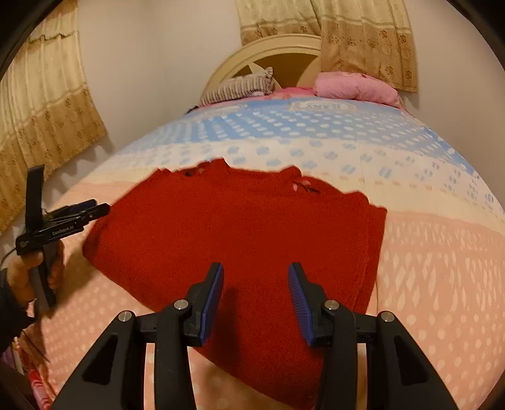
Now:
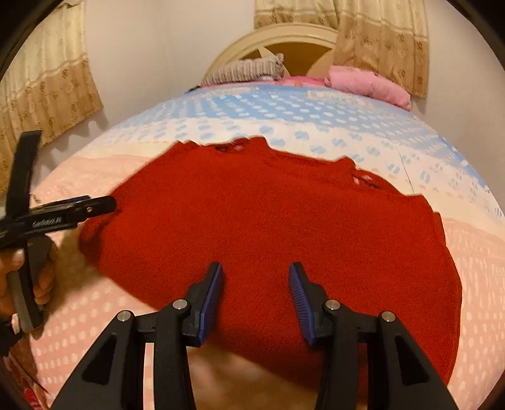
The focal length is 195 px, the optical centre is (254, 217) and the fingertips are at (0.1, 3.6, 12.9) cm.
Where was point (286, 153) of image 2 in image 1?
[241, 169]
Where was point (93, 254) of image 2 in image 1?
[95, 259]
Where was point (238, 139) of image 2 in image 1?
[201, 163]
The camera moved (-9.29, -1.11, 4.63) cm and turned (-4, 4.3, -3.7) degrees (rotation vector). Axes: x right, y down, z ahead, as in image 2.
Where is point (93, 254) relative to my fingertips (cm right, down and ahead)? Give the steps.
In image 1: (95, 259)
Lens distortion: too large to triangulate
Estimated depth ≈ 15.6 cm
Right of the camera ≈ -17.6 cm
Down from the camera ≈ 4.0 cm
From the fingertips = (right, down, depth) - fingertips = (-17.6, 4.0, 15.6) - (0.1, 3.6, 12.9) = (-17.7, 0.4, 2.7) cm
Between the fingers? no
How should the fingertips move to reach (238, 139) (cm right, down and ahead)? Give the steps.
In image 1: (201, 163)
Lens distortion: small
Without the rotation = (201, 163) rotated by (4, -4.3, 3.7) degrees = (188, 143)
Shift in x = 188 - 238 = -50 px
Pixels from centre = 188 - 254 = -66 px
Depth = (focal length × move right - pixels from centre × move ahead) / shift = (195 × (-9.29) - (-66) × 4.63) / (-50) = (-1811.55 - (-305.58)) / (-50) = -1505.97 / (-50) = 30.1 cm
Right of the camera ≈ -2.6 cm
Down from the camera ≈ -12.8 cm
From the fingertips = (right, down, depth) - fingertips = (-2.6, -12.8, 30.1) - (0.1, 3.6, 12.9) = (-2.7, -16.4, 17.2) cm
Between the fingers? no
